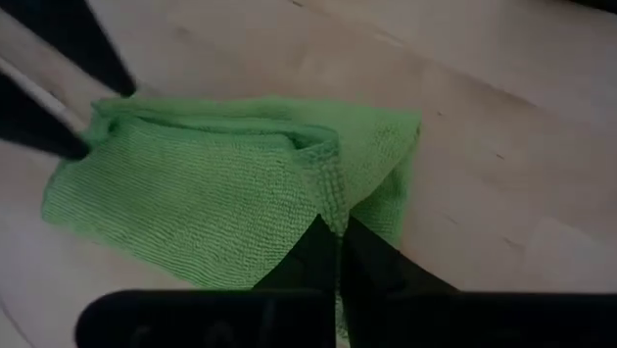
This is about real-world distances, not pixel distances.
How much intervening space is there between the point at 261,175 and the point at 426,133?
0.301ft

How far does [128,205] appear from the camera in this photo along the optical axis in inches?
7.46

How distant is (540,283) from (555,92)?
94 millimetres

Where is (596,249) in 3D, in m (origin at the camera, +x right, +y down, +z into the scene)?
(0.130, 0.034, 0.140)

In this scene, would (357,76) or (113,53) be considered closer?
(113,53)

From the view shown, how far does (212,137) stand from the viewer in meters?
0.188

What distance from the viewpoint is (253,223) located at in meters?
0.171

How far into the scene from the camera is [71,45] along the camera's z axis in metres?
0.130

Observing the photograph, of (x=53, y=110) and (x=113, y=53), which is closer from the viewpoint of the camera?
(x=113, y=53)

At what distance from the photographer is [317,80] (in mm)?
192

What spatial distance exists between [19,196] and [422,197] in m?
0.287

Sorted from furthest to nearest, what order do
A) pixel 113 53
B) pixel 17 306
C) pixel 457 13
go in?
pixel 17 306 > pixel 457 13 > pixel 113 53

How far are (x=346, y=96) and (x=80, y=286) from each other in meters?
0.211

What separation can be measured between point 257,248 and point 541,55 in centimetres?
17.9

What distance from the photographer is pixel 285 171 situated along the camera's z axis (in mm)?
169

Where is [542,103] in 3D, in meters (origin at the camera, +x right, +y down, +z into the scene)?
(0.118, -0.036, 0.157)

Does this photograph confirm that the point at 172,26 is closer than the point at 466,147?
No

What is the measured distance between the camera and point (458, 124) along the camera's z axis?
0.545ft

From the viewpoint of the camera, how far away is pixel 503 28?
0.556 feet

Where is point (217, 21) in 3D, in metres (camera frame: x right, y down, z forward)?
(-0.063, -0.106, 0.221)

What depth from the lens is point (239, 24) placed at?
21.5 cm

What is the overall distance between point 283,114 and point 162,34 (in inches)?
4.81

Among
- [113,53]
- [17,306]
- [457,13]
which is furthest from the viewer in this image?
[17,306]
